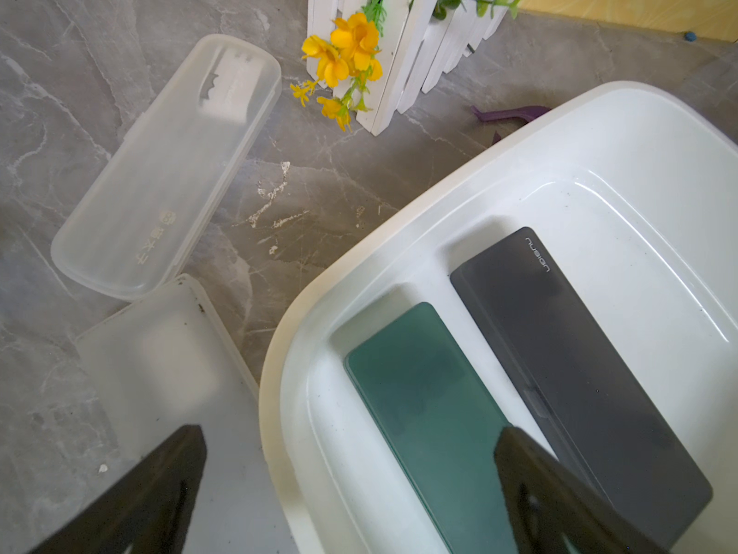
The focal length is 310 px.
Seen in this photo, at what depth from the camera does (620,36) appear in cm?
38.9

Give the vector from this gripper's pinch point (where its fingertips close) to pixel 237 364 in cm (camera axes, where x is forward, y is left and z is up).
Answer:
(8.2, 7.1, 0.0)

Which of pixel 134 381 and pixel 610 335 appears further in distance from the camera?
pixel 610 335

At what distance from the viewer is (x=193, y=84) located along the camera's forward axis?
23.1cm

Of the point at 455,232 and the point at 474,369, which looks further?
the point at 455,232

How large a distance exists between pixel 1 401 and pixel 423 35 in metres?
0.336

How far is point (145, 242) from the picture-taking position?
0.202m

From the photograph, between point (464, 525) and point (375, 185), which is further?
point (375, 185)

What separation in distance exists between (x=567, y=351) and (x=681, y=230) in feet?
0.543

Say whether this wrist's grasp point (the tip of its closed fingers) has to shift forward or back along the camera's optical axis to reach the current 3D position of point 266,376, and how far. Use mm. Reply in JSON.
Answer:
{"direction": "forward", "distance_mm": 34}

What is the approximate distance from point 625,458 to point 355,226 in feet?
0.755

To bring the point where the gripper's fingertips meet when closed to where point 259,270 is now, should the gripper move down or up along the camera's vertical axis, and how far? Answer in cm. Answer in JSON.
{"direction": "up", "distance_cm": 5.3}

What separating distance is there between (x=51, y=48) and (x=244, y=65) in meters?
0.159

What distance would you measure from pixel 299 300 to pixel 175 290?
95mm

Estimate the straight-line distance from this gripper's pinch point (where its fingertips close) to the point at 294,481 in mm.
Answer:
43

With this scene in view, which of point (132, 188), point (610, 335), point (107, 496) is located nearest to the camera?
point (107, 496)

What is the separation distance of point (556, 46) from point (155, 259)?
17.80 inches

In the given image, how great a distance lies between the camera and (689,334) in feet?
0.922

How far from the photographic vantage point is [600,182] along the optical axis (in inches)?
11.62

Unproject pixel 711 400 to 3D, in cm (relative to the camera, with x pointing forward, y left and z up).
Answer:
(26.9, -26.8, -9.1)

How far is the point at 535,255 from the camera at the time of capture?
0.241 meters

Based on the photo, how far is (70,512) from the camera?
16.2 centimetres

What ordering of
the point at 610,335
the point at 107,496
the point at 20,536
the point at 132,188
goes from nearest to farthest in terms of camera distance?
1. the point at 107,496
2. the point at 20,536
3. the point at 132,188
4. the point at 610,335

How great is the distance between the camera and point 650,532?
0.207 m

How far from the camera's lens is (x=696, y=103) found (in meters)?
0.381

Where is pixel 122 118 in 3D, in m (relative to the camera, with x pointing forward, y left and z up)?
(0.227, 0.197, 0.118)

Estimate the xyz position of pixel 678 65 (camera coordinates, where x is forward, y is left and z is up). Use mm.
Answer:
(395, -369, 238)
